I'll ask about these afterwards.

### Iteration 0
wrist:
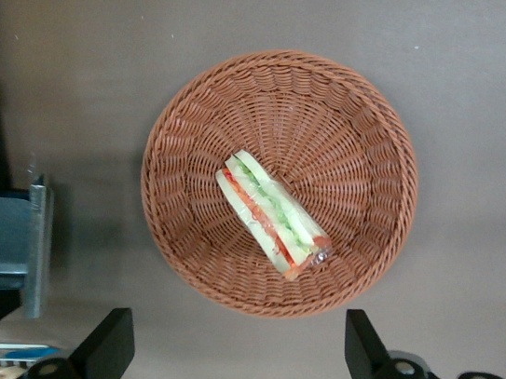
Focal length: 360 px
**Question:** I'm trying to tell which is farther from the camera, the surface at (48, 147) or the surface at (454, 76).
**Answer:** surface at (48, 147)

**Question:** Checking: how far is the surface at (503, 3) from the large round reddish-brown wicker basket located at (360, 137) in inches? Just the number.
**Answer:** 7.7

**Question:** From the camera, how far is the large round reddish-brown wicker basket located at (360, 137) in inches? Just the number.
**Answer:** 15.8


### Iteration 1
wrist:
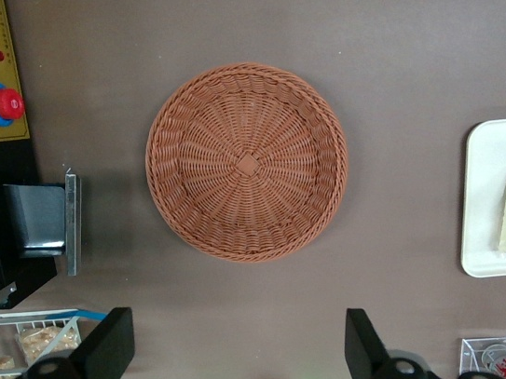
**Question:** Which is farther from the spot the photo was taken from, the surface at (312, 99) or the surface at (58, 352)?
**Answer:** surface at (58, 352)

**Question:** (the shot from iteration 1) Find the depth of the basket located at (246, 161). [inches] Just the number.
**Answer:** 22.3

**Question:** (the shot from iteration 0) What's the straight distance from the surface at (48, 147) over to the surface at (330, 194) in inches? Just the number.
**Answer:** 13.8

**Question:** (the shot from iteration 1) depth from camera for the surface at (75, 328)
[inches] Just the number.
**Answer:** 25.4

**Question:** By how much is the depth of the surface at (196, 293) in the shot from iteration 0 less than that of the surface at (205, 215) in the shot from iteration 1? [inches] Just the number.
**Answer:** 3.9

